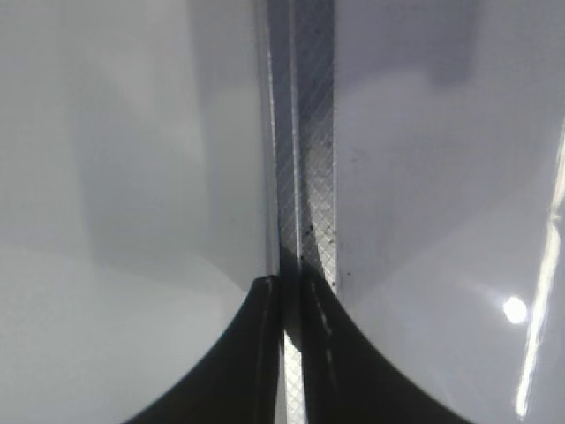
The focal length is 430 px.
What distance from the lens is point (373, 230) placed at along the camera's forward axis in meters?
0.115

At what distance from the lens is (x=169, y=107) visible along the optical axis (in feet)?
0.347

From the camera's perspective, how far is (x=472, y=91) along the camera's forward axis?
107mm

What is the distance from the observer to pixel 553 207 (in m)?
0.122

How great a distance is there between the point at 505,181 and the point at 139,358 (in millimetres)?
113

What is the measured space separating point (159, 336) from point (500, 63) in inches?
4.53

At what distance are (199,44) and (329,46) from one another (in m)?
0.030

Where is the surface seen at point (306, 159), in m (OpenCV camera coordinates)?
(0.006, -0.009, 0.106)

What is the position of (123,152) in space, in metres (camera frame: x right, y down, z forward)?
(-0.039, -0.011, 0.107)

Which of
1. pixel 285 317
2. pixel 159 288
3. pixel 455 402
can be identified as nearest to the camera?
pixel 285 317

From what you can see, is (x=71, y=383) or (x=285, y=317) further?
(x=71, y=383)

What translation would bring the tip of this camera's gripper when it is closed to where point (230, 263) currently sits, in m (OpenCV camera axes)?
(-0.017, -0.013, 0.001)

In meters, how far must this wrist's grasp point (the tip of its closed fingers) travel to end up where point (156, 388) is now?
0.048

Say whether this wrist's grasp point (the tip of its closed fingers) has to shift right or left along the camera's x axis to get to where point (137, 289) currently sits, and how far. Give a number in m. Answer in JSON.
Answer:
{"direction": "left", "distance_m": 0.042}

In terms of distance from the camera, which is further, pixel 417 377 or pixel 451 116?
pixel 417 377

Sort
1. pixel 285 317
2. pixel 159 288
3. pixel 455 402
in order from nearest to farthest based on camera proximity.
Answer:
pixel 285 317
pixel 159 288
pixel 455 402

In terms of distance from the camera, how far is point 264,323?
9.2 cm

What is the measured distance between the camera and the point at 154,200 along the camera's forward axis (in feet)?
0.369

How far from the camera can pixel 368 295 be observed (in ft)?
0.403

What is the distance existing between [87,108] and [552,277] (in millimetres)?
138

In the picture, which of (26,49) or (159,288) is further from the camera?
(159,288)

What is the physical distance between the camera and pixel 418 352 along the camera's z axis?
0.442 ft

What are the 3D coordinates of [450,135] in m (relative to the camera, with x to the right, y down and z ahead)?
(0.042, -0.016, 0.110)

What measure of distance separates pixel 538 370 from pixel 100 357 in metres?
0.139

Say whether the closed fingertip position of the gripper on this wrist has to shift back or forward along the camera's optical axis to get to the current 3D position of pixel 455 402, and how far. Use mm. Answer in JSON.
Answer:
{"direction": "forward", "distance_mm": 25}

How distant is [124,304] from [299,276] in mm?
49

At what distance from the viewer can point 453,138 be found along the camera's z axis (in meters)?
0.110
